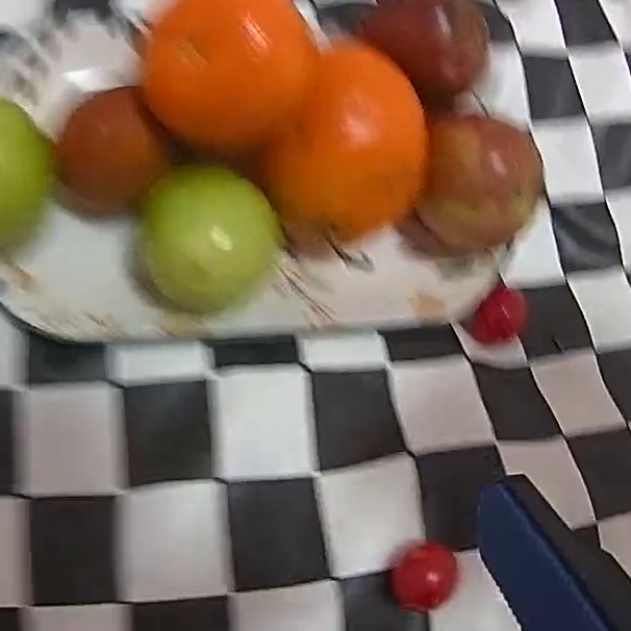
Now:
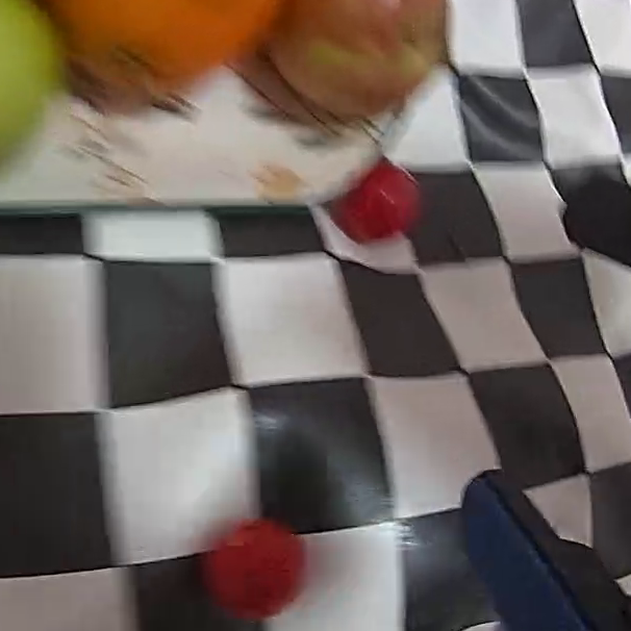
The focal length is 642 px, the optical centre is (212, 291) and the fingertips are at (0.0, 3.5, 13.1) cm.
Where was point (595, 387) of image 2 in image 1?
out of view
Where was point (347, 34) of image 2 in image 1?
[471, 197]
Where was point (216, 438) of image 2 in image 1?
[394, 490]
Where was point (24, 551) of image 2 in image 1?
[262, 572]
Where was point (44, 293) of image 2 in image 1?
[271, 393]
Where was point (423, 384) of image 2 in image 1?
[535, 447]
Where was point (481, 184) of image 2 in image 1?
[574, 292]
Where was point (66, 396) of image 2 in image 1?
[289, 465]
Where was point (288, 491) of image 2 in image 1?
[444, 525]
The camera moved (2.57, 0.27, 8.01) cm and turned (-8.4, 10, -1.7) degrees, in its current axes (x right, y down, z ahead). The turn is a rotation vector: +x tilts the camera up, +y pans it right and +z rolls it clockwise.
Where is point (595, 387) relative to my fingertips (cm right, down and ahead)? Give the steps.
Match in image 1: out of view, so can't triangulate
Depth ≈ 20.6 cm
Right of the camera ≈ 14.2 cm
Down from the camera ≈ 3.6 cm
From the fingertips = (right, down, depth) - fingertips = (14.2, 3.6, 20.6) - (0.0, 3.5, 13.1) = (14.2, 0.1, 7.5) cm
Between the fingers? no
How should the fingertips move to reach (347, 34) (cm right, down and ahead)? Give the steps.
Match in image 1: (471, 197)
Lens distortion: too large to triangulate
Depth ≈ 18.0 cm
Right of the camera ≈ 4.1 cm
Down from the camera ≈ -7.8 cm
From the fingertips = (right, down, depth) - fingertips = (4.1, -7.8, 18.0) - (0.0, 3.5, 13.1) = (4.1, -11.3, 4.9) cm
Between the fingers? no
